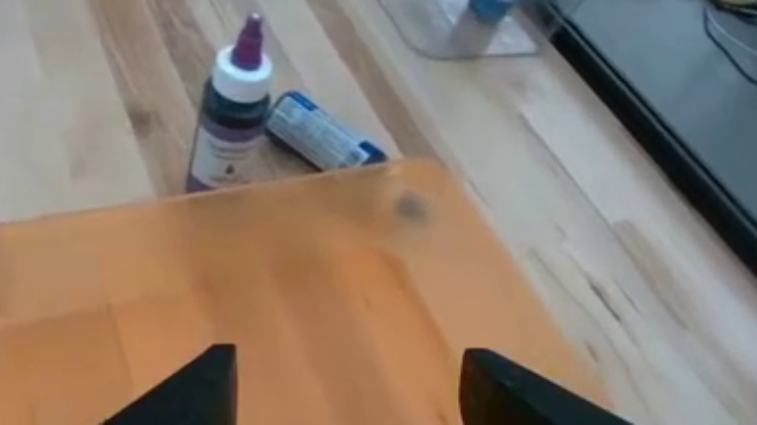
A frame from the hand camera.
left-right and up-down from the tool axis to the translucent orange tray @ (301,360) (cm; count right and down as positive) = (-0.5, 10.8)
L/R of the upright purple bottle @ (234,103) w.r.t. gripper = left
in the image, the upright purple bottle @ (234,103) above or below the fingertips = above
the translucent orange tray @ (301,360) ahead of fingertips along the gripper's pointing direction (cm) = 19.9
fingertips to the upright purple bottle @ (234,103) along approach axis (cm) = 22.5
